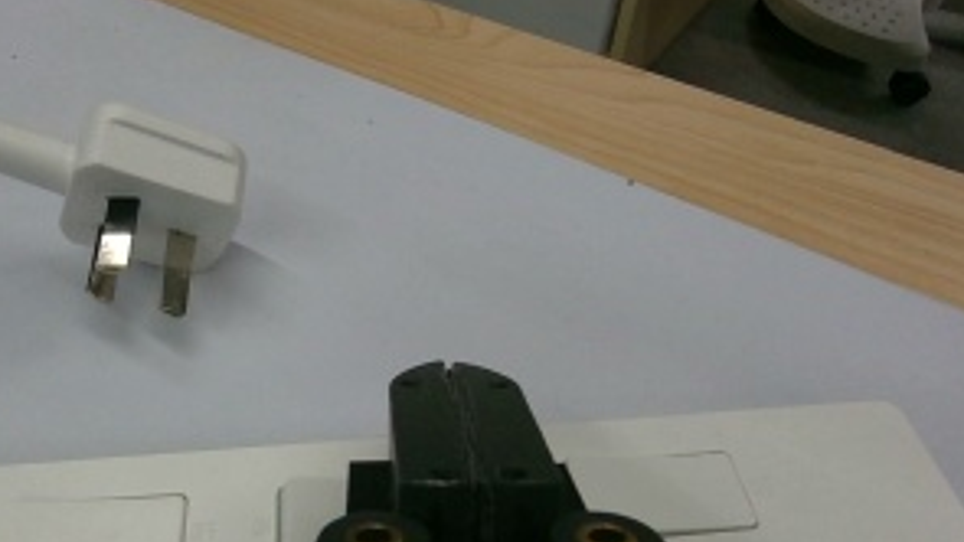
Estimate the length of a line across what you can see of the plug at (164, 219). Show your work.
Physical size: about 3.5 cm
Endpoints: (67, 187), (228, 240)
Size in the image = sqrt((228 - 67)^2 + (240 - 187)^2) = 169 px
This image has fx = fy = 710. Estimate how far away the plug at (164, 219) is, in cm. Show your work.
Depth = focal length * physical size / size in the image = 710 * 3.5 / 169 = 14.7 cm
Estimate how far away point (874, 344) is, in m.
0.163
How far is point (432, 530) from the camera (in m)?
0.076
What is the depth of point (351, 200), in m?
0.197
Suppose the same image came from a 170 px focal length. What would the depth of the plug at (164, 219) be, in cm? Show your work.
Depth = focal length * physical size / size in the image = 170 * 3.5 / 169 = 3.5 cm
